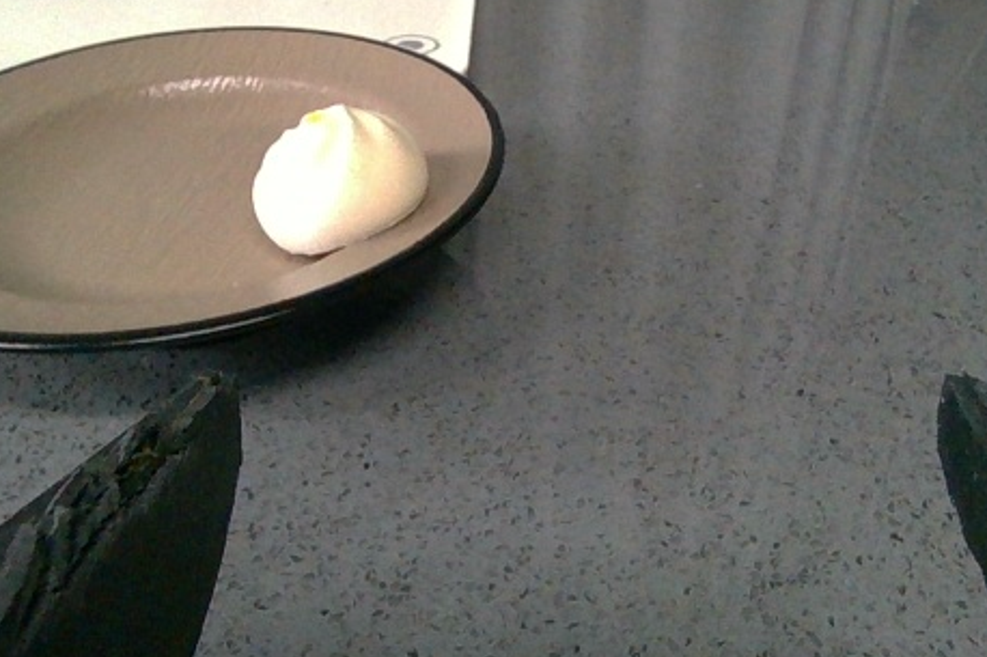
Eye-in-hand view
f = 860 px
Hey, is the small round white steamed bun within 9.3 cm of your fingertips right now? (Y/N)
N

